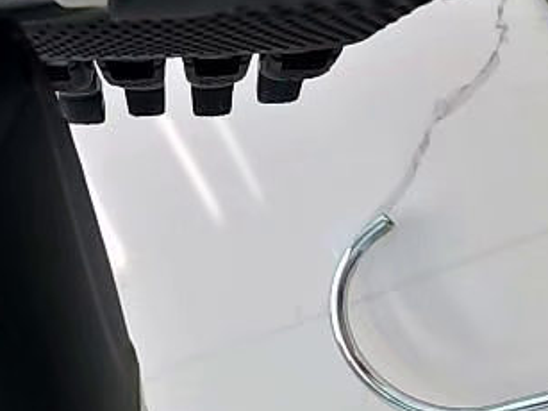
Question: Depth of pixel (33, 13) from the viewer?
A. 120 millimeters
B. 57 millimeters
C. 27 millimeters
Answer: B

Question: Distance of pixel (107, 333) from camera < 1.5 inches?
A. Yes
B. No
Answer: B

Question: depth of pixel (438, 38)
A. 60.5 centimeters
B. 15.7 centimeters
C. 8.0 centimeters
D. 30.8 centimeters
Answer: A

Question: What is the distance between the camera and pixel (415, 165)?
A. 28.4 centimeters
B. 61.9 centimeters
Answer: B

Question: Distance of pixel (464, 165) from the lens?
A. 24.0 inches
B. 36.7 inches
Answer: A

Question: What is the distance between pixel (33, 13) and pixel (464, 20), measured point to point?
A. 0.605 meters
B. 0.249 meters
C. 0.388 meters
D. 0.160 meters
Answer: A

